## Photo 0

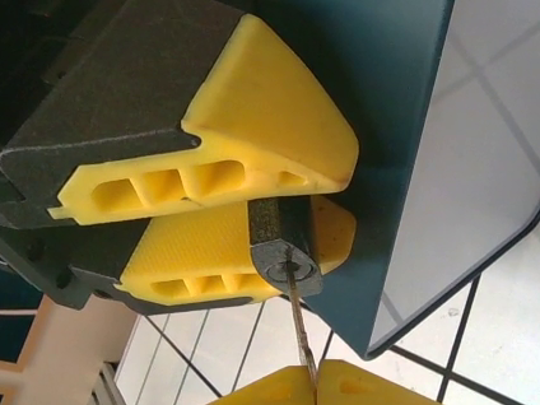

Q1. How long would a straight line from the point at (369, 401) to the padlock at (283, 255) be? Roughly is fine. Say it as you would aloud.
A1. forty-seven millimetres

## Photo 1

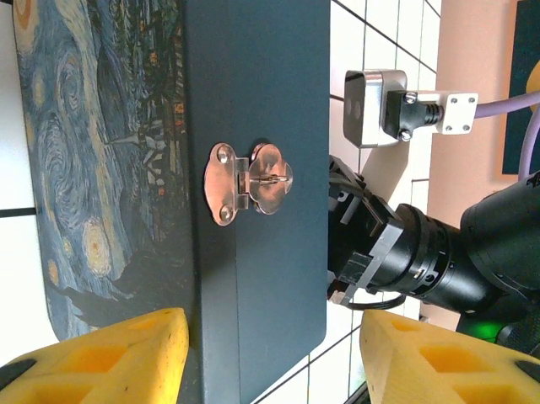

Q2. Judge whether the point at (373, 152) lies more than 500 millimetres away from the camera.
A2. no

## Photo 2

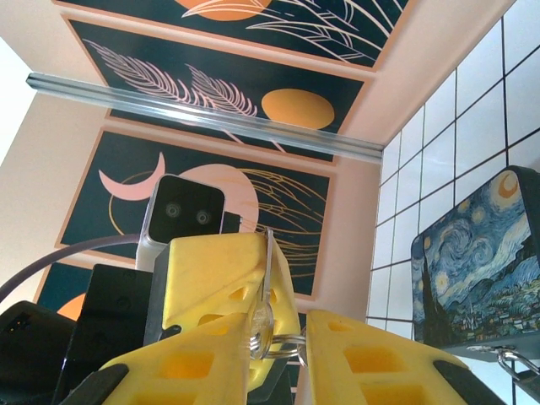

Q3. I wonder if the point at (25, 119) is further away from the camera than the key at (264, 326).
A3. yes

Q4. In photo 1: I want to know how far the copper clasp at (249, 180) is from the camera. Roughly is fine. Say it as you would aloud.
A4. one hundred one millimetres

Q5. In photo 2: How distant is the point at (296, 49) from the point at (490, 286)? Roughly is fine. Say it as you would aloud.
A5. five hundred twenty-eight millimetres

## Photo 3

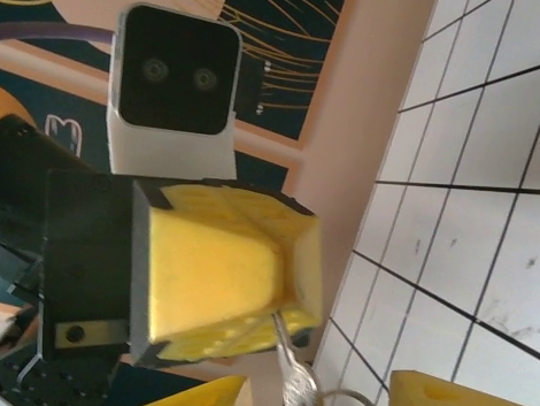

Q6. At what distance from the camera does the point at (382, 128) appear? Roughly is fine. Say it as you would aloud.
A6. six hundred sixty-two millimetres

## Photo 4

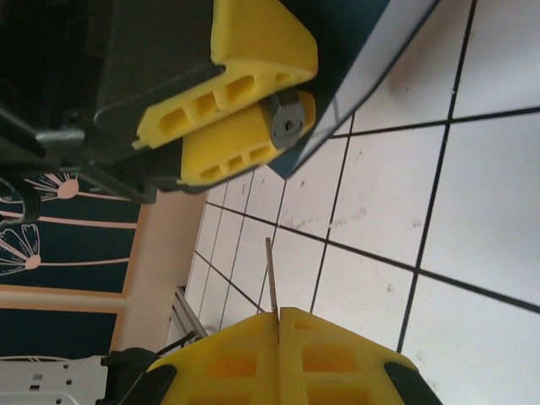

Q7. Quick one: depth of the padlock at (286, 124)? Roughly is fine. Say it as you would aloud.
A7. one hundred twenty-six millimetres

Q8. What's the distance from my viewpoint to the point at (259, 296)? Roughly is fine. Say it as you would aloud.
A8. three hundred ninety-eight millimetres

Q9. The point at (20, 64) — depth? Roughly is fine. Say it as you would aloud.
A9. ninety-three millimetres

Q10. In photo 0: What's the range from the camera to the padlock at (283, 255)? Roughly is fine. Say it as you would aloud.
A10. one hundred fifteen millimetres

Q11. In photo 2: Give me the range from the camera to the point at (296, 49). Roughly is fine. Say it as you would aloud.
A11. six hundred twenty-five millimetres

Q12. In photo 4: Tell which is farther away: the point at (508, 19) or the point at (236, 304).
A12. the point at (236, 304)

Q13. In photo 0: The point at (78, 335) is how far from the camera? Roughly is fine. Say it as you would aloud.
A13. seven hundred twenty-five millimetres

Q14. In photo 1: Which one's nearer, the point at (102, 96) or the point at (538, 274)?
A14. the point at (102, 96)

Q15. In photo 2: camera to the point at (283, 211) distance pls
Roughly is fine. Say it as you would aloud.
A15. eight hundred forty-one millimetres

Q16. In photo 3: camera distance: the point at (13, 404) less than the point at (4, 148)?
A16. no

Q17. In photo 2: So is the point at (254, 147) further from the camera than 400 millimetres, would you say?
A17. yes

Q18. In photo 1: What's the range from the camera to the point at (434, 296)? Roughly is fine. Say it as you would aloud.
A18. two hundred eleven millimetres

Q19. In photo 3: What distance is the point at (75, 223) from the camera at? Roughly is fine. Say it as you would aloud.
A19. one hundred sixty-one millimetres

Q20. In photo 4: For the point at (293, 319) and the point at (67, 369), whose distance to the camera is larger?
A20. the point at (67, 369)

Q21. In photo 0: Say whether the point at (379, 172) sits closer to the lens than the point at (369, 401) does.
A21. no

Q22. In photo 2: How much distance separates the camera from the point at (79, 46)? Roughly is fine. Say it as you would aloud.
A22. seven hundred forty-six millimetres

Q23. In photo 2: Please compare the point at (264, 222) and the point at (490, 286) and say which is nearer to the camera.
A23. the point at (490, 286)

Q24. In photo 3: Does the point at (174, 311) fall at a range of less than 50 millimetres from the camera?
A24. no

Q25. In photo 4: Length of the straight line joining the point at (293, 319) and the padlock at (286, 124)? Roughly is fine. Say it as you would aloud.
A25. seventy-four millimetres

